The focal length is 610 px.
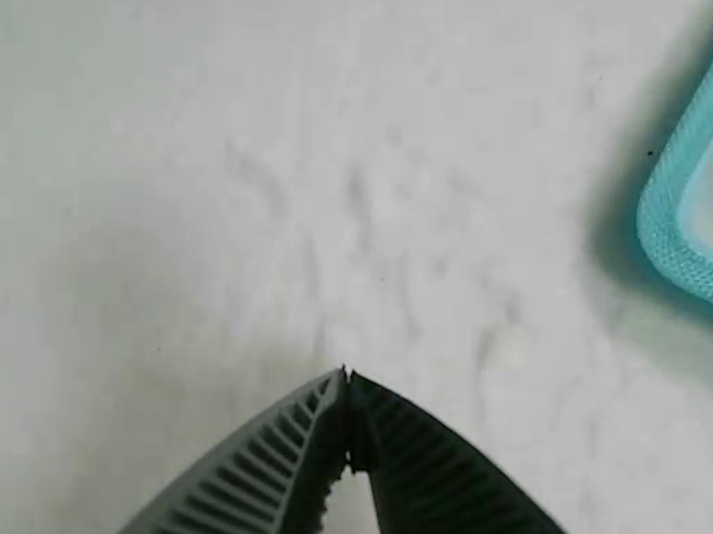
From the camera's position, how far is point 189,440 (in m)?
0.159

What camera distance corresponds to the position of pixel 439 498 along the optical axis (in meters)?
0.096

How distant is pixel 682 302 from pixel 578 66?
8.1 cm

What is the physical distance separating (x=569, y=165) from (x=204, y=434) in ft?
0.408

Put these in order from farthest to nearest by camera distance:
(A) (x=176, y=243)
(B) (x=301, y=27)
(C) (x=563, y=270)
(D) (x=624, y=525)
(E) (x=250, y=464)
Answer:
(B) (x=301, y=27) > (A) (x=176, y=243) > (C) (x=563, y=270) > (D) (x=624, y=525) > (E) (x=250, y=464)

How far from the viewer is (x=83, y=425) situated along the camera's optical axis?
0.546ft

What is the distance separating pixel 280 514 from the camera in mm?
92

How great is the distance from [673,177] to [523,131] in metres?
0.043

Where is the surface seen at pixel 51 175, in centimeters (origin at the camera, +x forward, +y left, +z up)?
(20.5, 10.0, 3.0)

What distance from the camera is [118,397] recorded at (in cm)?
16.8

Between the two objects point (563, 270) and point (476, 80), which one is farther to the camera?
point (476, 80)

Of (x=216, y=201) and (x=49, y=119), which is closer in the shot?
(x=216, y=201)

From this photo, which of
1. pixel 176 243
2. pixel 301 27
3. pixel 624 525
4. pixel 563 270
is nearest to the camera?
pixel 624 525

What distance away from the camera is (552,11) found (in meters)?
0.198

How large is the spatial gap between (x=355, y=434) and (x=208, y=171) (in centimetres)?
10.7

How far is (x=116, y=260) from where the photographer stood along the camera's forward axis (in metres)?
0.187

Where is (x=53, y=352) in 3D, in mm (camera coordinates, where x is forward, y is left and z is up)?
(177, 86, -24)

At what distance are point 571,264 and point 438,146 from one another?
0.054 metres

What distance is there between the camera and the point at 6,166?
0.691 ft

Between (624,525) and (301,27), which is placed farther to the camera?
(301,27)

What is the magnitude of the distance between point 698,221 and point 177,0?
194 millimetres

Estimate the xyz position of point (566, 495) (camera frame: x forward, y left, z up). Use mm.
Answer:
(138, -48, -52)

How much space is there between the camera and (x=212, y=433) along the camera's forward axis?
159mm
